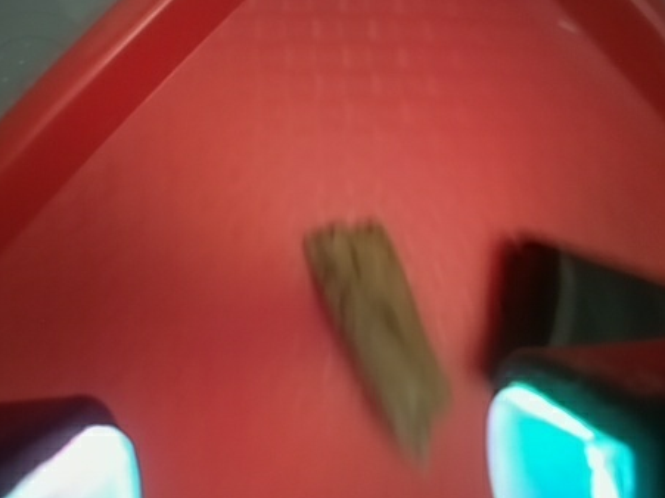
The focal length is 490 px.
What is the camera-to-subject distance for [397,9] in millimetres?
148

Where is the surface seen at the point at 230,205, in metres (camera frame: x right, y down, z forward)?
(-0.029, -0.012, 0.138)

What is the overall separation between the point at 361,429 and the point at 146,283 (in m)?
0.074

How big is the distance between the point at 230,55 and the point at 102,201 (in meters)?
0.055

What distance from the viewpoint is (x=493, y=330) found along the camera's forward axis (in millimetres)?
147

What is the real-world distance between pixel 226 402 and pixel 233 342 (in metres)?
0.017

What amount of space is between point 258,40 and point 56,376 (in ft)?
0.363

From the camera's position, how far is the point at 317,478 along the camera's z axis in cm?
13.8

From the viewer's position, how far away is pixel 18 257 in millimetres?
127

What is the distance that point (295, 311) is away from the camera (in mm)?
140

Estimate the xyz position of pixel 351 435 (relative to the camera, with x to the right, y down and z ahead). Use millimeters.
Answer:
(6, 54, 140)

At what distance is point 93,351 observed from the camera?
130 mm

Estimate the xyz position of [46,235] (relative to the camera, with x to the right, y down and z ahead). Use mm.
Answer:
(-78, -4, 128)

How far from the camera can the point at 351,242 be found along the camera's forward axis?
0.465 feet

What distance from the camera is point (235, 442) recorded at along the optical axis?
0.135 meters

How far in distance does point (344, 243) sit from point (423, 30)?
7.1cm

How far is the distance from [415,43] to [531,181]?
0.183 ft

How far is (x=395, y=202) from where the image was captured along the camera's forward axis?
0.145 meters
